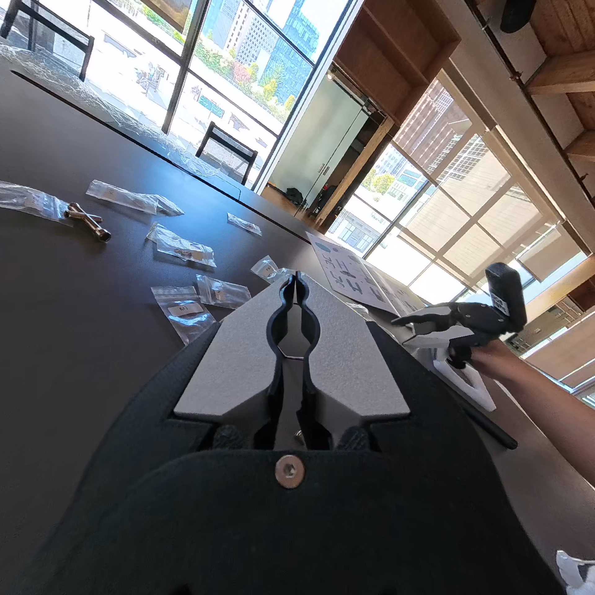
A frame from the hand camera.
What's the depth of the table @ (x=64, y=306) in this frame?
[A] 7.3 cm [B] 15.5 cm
B
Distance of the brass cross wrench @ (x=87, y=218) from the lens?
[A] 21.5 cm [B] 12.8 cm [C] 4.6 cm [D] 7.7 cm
A
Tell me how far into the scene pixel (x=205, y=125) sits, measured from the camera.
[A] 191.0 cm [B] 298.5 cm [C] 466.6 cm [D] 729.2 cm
B
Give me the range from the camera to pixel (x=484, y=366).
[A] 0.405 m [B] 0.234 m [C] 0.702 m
A
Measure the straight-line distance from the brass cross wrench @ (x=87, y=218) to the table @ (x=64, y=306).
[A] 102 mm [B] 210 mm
A
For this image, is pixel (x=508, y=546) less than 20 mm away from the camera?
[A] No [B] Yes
A
